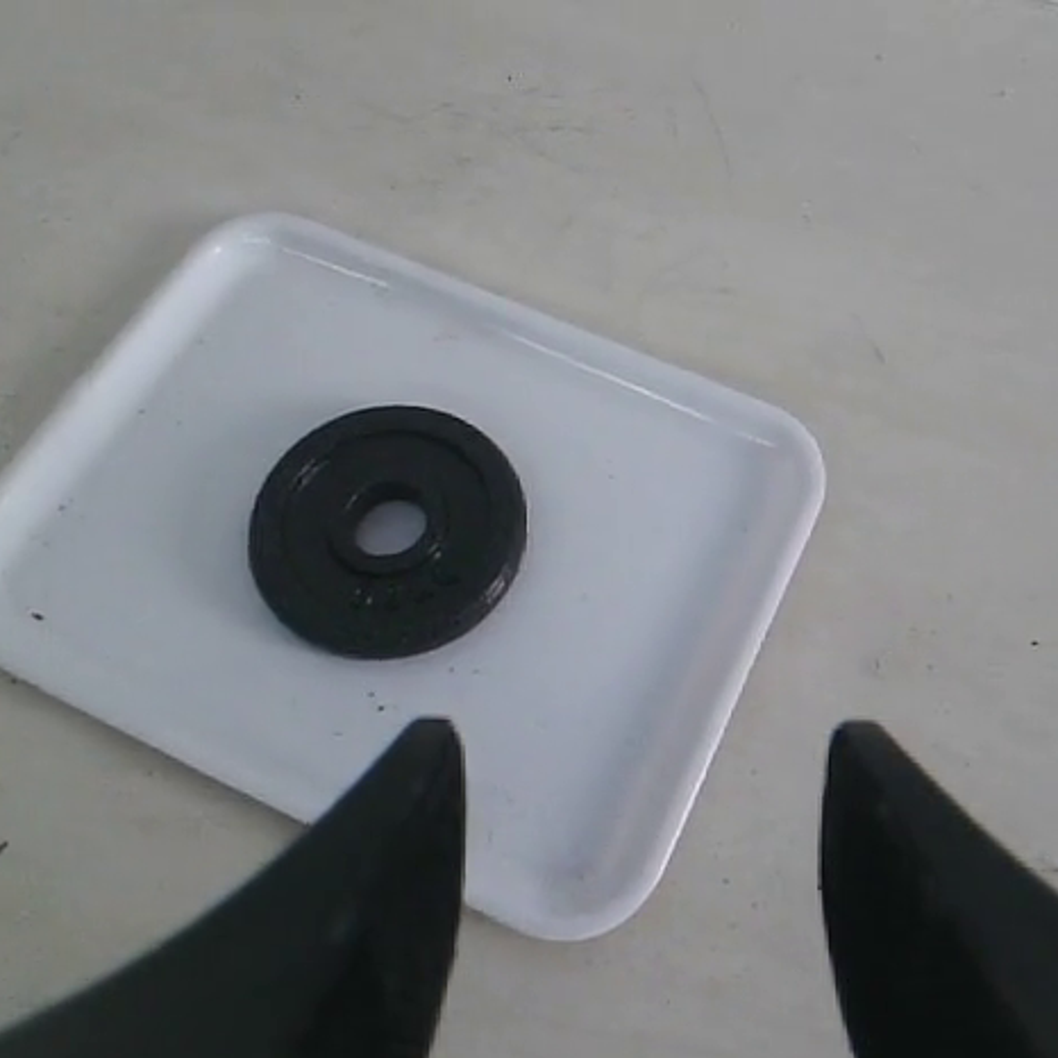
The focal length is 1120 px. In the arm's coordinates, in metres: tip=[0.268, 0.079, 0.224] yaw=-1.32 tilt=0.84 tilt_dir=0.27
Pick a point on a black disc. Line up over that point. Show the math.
Black disc: pixel (359, 602)
Where the gripper would land: (660, 978)
Error right in the image ≈ -0.099 m
Error up in the image ≈ 0.109 m
Image right, in the arm's axes = (cos(yaw), sin(yaw)) = (cos(-1.32), sin(-1.32)) = (0.248, -0.969)
Image up, in the arm's axes = (-sin(yaw), cos(yaw)) = (0.969, 0.248)
Move = error right · image right + error up · image up = -0.099 · (0.248, -0.969) + 0.109 · (0.969, 0.248) = (0.081, 0.123) m
New position = tip + move = (0.268, 0.079) + (0.081, 0.123) = (0.349, 0.202) m
Distance to move = √(0.081² + 0.123²) = 0.147 m
Lined up before moving (within 0.02 m)? 0.147 ≥ 0.02, so no
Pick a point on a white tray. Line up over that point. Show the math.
White tray: pixel (96, 577)
Where the gripper would land: (660, 978)
Error right in the image ≈ -0.191 m
Error up in the image ≈ 0.121 m
Image right, in the arm's axes = (cos(yaw), sin(yaw)) = (cos(-1.32), sin(-1.32)) = (0.248, -0.969)
Image up, in the arm's axes = (-sin(yaw), cos(yaw)) = (0.969, 0.248)
Move = error right · image right + error up · image up = -0.191 · (0.248, -0.969) + 0.121 · (0.969, 0.248) = (0.070, 0.215) m
New position = tip + move = (0.268, 0.079) + (0.070, 0.215) = (0.338, 0.294) m
Distance to move = √(0.070² + 0.215²) = 0.226 m
Lined up before moving (within 0.02 m)? 0.226 ≥ 0.02, so no
